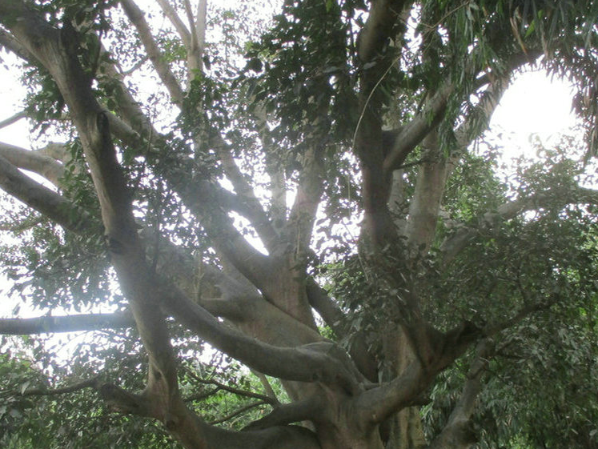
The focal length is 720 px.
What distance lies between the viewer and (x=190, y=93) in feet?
17.5

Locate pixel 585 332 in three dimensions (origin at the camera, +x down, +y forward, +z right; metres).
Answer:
(1.00, 6.62, 2.65)

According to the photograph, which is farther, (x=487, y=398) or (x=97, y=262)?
(x=487, y=398)

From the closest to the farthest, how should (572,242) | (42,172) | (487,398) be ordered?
(572,242) → (42,172) → (487,398)

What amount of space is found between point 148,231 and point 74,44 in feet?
4.57

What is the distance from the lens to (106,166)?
421cm

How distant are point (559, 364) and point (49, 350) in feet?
14.8

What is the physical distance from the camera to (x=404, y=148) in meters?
5.71

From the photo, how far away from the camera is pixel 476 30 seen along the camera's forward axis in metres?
4.33

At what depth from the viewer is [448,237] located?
6531mm

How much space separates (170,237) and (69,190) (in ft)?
2.94

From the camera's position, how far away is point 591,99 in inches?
185

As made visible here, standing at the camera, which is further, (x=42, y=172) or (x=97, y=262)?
(x=42, y=172)

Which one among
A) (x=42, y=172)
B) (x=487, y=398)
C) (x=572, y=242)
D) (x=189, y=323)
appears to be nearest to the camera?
(x=189, y=323)

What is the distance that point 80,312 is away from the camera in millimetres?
5561

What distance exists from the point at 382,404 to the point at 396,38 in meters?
2.96

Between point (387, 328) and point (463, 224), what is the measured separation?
115cm

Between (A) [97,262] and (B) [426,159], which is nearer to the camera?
(A) [97,262]

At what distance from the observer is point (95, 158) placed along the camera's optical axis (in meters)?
4.18

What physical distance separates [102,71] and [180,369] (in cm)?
268

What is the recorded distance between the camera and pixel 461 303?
20.7ft

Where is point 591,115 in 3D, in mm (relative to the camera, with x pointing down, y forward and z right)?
(-723, 4848, 1956)

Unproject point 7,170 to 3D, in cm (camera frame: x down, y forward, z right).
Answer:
(-40, 537, -216)
